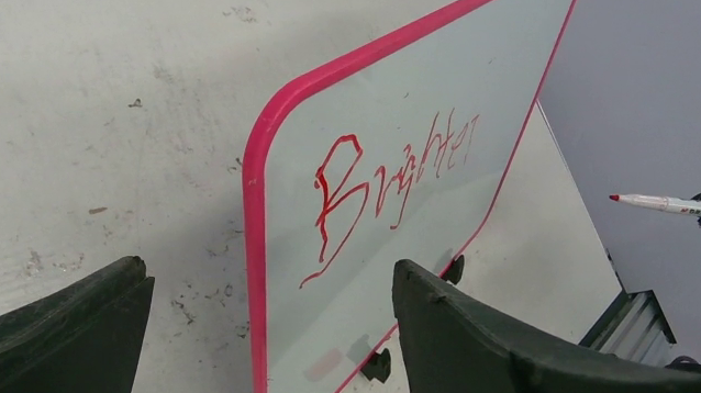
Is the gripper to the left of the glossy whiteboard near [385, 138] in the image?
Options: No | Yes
Yes
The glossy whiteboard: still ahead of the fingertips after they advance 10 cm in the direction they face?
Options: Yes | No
No
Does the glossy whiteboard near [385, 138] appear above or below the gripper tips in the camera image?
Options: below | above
above
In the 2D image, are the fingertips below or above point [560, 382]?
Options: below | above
above
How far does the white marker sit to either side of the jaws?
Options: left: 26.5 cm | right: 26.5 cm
right: 26.5 cm
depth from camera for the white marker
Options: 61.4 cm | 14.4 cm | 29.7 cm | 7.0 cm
29.7 cm
